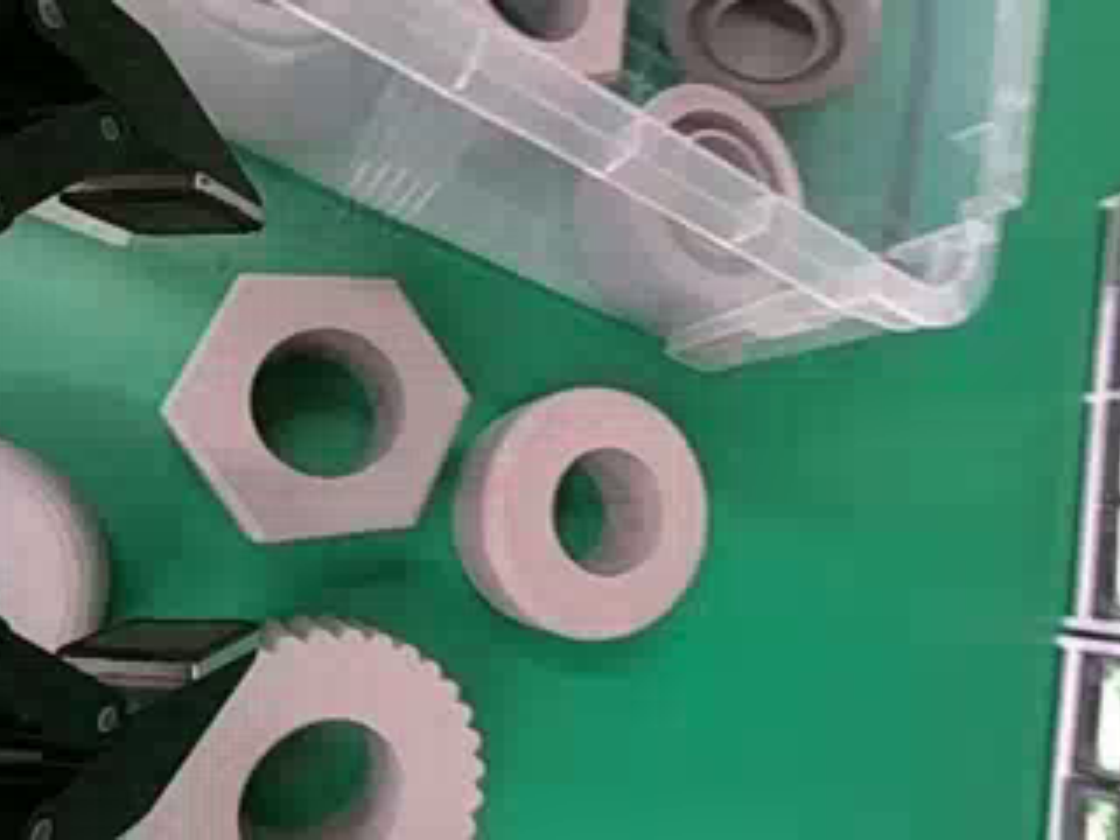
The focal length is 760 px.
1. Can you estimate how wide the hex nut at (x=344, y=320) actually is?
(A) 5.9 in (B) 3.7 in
B
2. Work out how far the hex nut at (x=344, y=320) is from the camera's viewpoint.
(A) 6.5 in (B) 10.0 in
B
